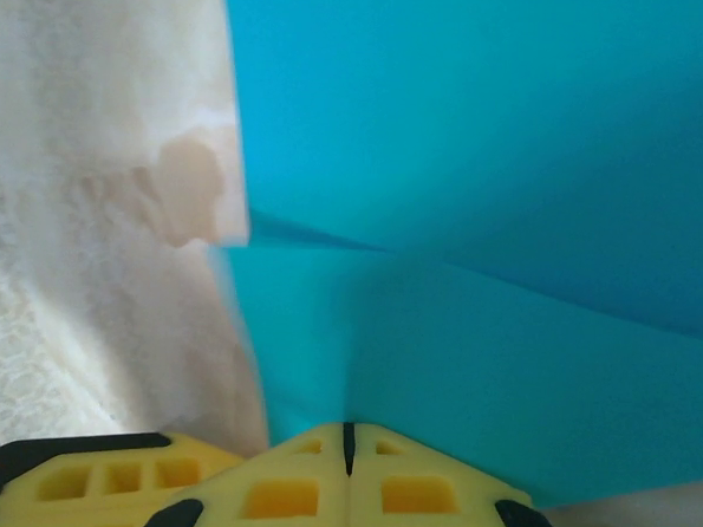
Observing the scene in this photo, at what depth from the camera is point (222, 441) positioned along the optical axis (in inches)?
5.27

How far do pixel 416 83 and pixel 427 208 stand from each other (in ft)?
0.057

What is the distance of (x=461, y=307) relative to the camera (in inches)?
2.71

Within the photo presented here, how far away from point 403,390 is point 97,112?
4.37 inches

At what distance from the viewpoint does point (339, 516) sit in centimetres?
6.0

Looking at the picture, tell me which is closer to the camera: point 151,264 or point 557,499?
point 557,499

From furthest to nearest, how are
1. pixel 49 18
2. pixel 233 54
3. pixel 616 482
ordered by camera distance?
pixel 49 18 > pixel 233 54 > pixel 616 482

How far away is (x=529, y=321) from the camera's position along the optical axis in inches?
2.46

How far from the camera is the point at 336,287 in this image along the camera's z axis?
84 mm

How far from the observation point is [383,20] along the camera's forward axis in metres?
0.065

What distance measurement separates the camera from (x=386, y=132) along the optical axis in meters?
0.070

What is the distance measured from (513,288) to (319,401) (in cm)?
5.2

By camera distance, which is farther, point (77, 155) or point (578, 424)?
point (77, 155)

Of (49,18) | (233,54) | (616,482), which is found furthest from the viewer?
(49,18)

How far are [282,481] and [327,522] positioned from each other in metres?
0.014

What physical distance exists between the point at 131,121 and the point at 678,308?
0.120 meters

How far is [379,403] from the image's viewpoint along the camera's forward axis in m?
0.086

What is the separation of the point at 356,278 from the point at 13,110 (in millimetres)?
161

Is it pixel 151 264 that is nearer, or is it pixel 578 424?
pixel 578 424

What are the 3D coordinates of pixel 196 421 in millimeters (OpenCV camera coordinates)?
(-48, 49, 141)

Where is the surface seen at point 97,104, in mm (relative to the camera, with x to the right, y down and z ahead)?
(-69, -43, 125)

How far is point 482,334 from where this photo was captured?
6.8cm

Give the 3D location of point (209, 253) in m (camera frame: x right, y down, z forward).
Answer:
(-0.034, -0.002, 0.110)
